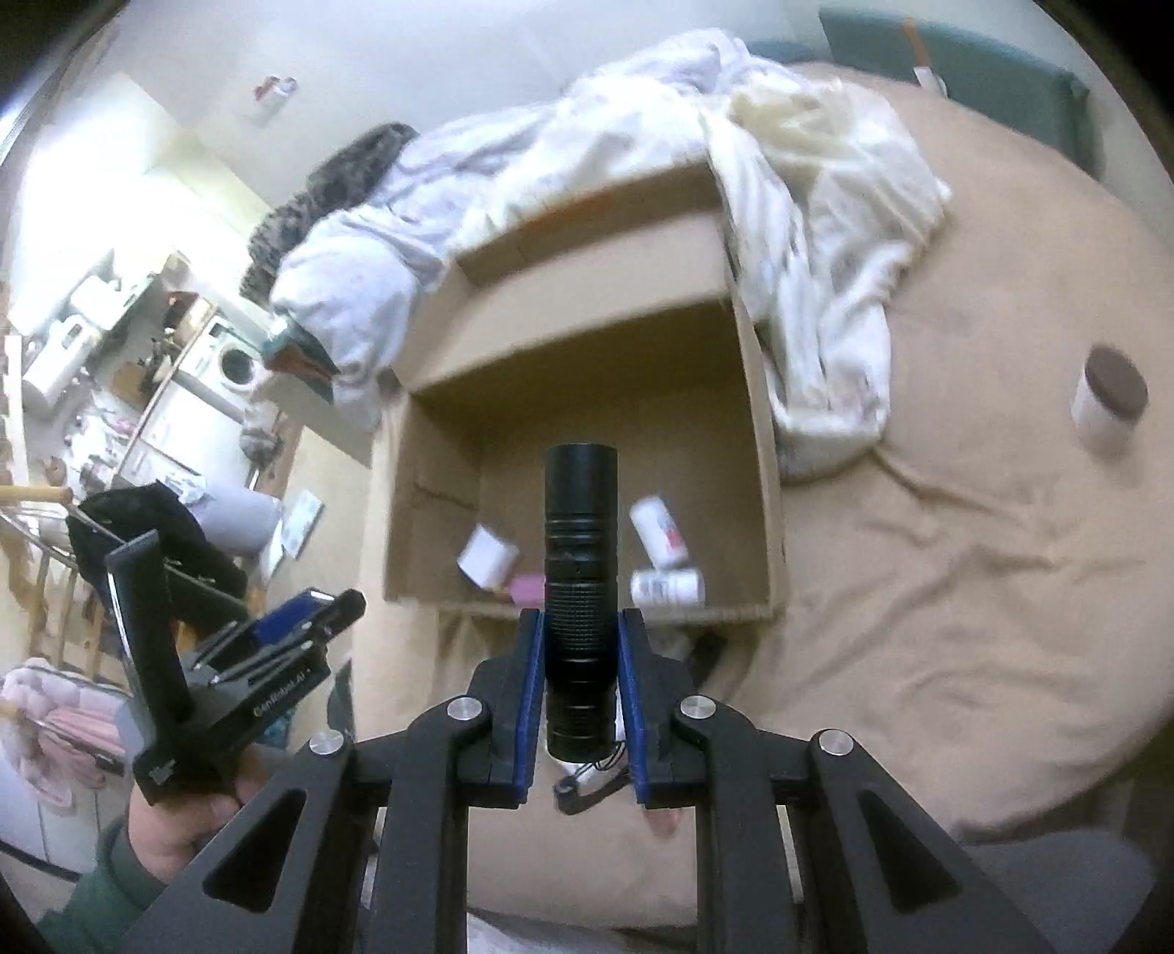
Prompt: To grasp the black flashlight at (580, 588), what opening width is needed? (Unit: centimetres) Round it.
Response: 2 centimetres.

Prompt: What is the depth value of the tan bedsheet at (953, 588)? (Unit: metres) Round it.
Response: 0.21 metres.

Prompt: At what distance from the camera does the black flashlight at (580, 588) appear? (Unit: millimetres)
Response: 109 millimetres.

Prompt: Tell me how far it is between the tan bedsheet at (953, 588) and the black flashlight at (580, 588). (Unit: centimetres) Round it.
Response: 26 centimetres.

